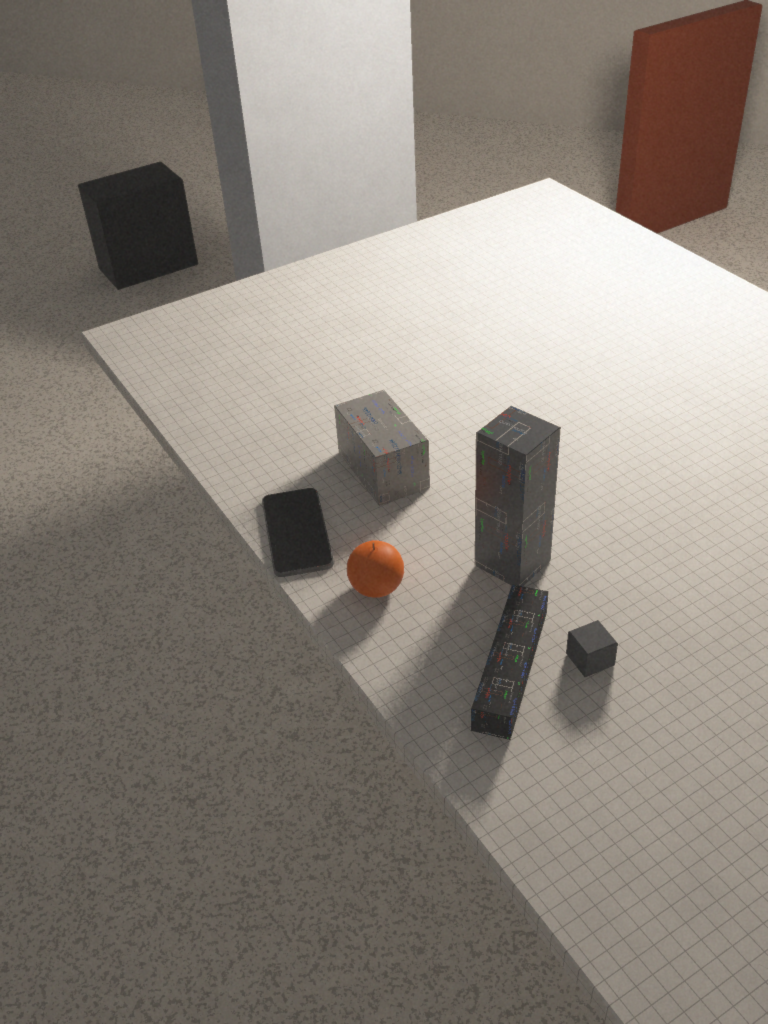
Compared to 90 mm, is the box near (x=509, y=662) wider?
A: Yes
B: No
B
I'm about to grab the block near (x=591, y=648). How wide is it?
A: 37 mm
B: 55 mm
B
